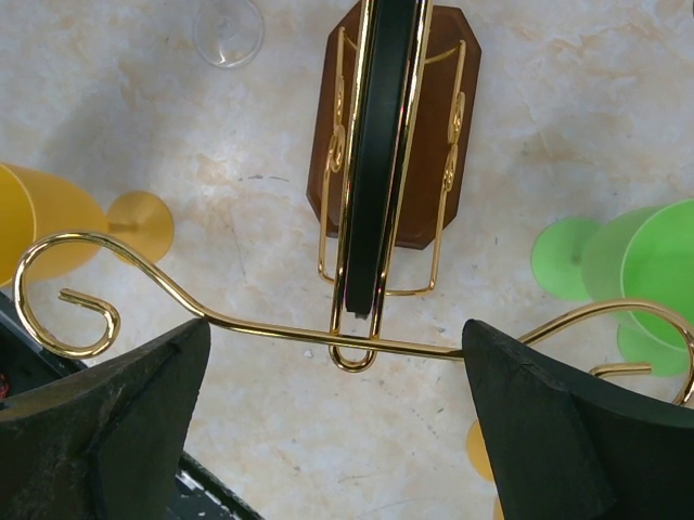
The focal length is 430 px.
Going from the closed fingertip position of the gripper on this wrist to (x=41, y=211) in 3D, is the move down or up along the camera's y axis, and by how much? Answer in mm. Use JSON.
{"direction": "up", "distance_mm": 52}

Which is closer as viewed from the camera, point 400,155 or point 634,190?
point 400,155

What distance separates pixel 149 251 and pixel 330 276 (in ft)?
0.602

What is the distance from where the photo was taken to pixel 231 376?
42.5 centimetres

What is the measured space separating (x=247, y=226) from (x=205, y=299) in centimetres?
8.5

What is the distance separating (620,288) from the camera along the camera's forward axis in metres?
0.222

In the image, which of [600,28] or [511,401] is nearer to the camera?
[511,401]

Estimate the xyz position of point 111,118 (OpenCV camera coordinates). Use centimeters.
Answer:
(-23.7, -14.5, 42.2)

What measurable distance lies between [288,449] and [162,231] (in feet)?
0.825

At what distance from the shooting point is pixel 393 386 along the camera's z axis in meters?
0.408

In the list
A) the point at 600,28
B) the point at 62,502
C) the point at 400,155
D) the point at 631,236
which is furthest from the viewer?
the point at 600,28

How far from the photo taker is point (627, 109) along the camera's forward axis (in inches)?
14.55

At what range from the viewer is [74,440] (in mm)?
72

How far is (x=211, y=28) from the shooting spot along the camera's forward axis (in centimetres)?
40.5

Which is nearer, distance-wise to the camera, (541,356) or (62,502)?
(62,502)

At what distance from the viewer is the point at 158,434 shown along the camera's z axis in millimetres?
106

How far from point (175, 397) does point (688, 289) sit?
1.000ft

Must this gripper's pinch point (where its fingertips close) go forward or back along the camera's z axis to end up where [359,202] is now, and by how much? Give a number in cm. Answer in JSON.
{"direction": "back", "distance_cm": 2.3}

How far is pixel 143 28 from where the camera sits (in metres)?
0.413

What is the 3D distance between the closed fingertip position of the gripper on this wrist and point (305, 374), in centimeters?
28.4

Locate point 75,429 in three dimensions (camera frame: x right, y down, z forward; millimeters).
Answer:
(-47, 29, 73)

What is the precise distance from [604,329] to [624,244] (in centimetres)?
19.0

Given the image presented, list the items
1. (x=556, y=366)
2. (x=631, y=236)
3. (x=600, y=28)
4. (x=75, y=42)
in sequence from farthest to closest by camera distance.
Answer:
(x=75, y=42) > (x=600, y=28) > (x=631, y=236) > (x=556, y=366)

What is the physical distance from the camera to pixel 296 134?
0.403m

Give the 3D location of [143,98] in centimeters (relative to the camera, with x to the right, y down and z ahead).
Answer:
(-20.1, -16.4, 41.7)

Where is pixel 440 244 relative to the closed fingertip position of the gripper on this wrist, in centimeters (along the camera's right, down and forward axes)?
(9.0, -3.8, 24.4)

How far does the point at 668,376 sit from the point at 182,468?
476 mm
